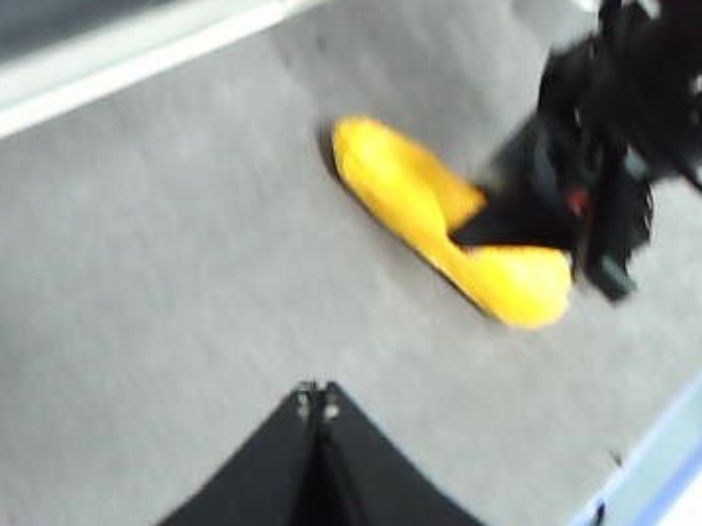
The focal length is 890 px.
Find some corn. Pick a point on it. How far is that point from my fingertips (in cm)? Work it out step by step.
Where the fingertips would meet: pixel (323, 447), depth: about 12.3 cm
Corn: pixel (440, 222), depth: about 40.0 cm
Forward = object depth - fingertip depth = 40.0 - 12.3 = 27.7 cm
Right of the fingertips: about 5.5 cm
Down from the fingertips: about -3.4 cm
Total distance = sqrt(forward^2 + right^2 + down^2) = sqrt(27.7^2 + 5.5^2 + (-3.4)^2) = 28.4 cm
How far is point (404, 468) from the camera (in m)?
0.101
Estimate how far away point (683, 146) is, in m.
0.308
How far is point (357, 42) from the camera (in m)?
0.460
